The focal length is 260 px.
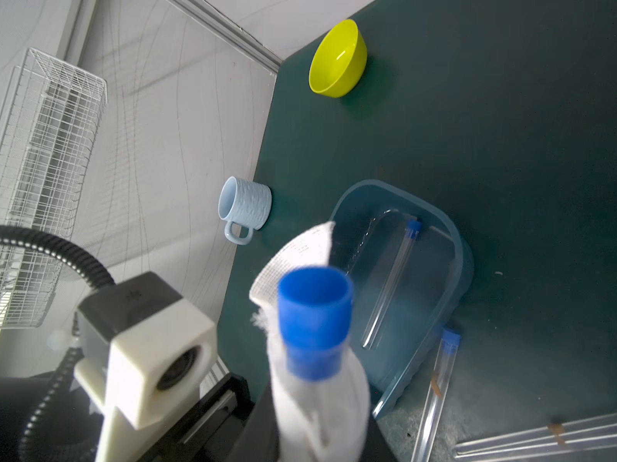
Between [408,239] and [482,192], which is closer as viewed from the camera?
[482,192]

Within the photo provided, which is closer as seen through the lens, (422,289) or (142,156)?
(422,289)

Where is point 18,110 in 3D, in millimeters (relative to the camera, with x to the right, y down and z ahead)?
(-491, -190, 431)

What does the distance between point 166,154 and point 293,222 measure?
33.9 centimetres

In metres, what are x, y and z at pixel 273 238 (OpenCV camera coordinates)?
(-0.073, 0.013, 0.545)

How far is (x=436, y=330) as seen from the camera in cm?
24.4

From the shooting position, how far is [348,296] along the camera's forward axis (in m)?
0.06

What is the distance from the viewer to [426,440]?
7.3 cm

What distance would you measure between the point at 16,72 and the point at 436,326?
722mm

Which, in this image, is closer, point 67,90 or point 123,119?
point 67,90

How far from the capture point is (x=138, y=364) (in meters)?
0.09

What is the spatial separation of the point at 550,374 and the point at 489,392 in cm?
4.8

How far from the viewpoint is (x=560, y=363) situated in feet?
0.66

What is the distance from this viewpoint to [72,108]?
18.28 inches

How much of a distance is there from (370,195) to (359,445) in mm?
287

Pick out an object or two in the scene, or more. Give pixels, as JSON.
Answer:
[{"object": "white cloth", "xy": [321, 399]}, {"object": "blue container", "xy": [446, 240]}]

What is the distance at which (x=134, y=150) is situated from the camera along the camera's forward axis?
1.803ft

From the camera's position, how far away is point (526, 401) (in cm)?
21.1
